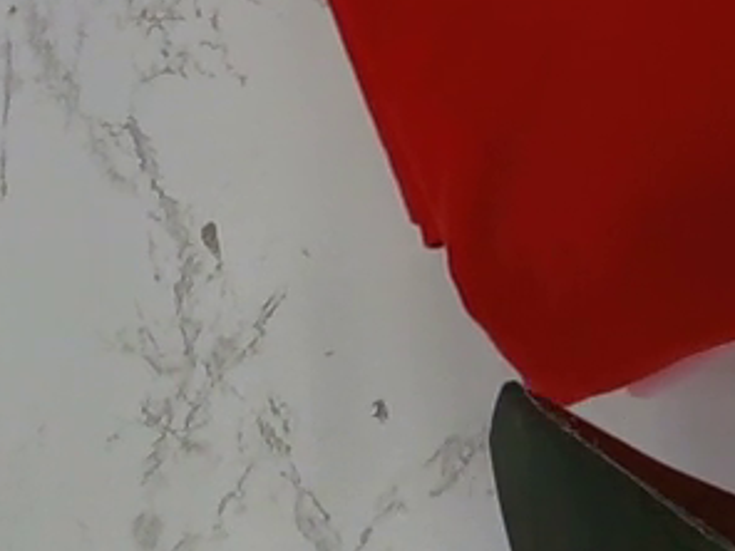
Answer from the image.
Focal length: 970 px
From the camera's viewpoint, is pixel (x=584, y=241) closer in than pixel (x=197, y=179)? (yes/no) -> Yes
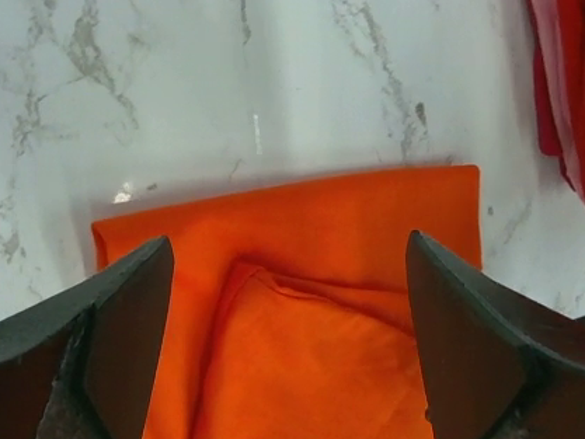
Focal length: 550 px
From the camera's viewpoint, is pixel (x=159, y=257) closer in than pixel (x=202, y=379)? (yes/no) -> Yes
